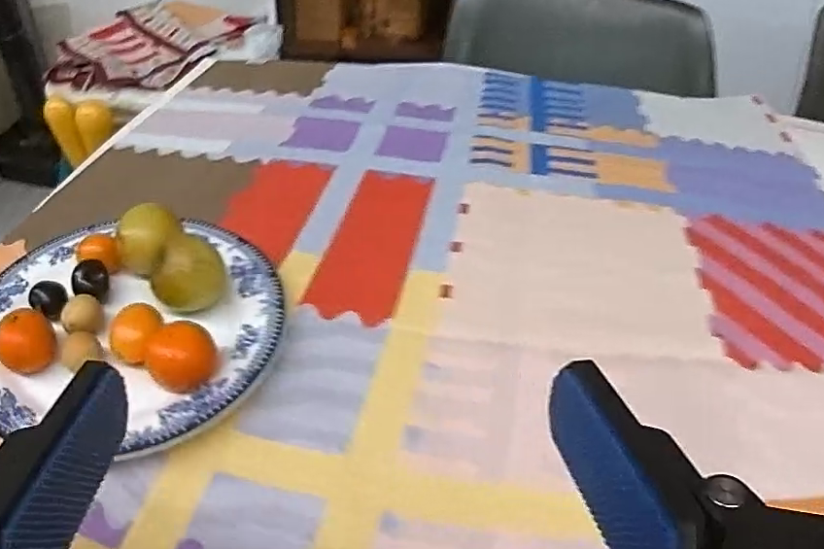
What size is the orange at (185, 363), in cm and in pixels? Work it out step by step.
Actual size ≈ 3.7 cm
Edge pixels: (164, 326), (198, 386)
Apparent size = sqrt((198 - 164)^2 + (386 - 326)^2) = 69 px
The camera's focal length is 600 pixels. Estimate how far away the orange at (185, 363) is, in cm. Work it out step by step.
Depth = focal length * actual size / apparent size = 600 * 3.7 / 69 = 32.2 cm
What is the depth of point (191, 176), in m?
0.53
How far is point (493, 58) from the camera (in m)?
0.74
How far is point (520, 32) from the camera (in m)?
0.73
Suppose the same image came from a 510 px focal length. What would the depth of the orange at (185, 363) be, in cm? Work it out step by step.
Depth = focal length * actual size / apparent size = 510 * 3.7 / 69 = 27.3 cm
